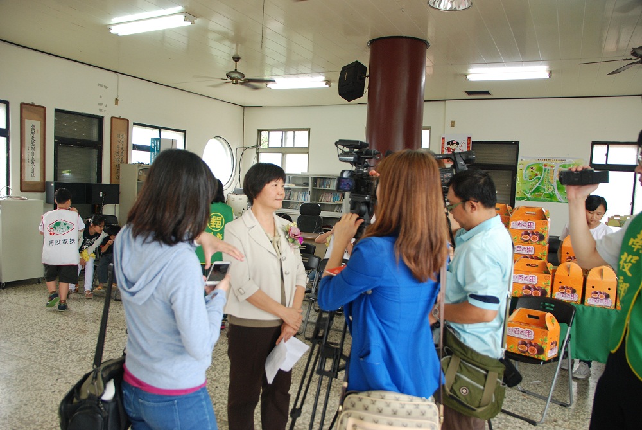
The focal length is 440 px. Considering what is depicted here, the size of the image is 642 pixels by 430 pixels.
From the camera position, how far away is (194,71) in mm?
8359

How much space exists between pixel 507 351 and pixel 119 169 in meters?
7.81

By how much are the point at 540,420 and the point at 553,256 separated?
2.88m

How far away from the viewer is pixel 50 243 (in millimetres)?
5152

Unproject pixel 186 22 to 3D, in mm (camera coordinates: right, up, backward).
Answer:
(-1768, 2531, -5777)

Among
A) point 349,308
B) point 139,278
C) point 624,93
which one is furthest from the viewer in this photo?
point 624,93

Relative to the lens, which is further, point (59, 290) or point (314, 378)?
point (59, 290)

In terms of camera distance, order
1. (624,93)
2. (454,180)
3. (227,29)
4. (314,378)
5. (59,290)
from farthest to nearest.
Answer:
(624,93) > (227,29) > (59,290) > (314,378) > (454,180)

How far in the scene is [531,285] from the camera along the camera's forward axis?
3605 millimetres

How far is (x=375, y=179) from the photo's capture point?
165 cm

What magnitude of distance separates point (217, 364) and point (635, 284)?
122 inches

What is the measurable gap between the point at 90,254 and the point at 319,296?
5.50m

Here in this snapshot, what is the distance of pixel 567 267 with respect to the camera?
11.7ft

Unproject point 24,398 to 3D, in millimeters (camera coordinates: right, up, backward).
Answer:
(-1997, -1238, -2963)

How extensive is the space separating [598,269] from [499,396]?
2.22m

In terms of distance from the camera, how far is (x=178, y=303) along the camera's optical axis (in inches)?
47.4

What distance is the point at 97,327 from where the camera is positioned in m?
4.55

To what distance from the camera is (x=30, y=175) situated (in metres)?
7.20

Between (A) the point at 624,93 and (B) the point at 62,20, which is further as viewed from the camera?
(A) the point at 624,93

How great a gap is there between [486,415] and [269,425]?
0.99 metres

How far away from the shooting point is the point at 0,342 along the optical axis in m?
3.99

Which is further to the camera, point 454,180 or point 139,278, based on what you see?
point 454,180

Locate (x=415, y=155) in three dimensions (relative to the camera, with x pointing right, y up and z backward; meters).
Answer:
(0.30, 0.19, -1.38)
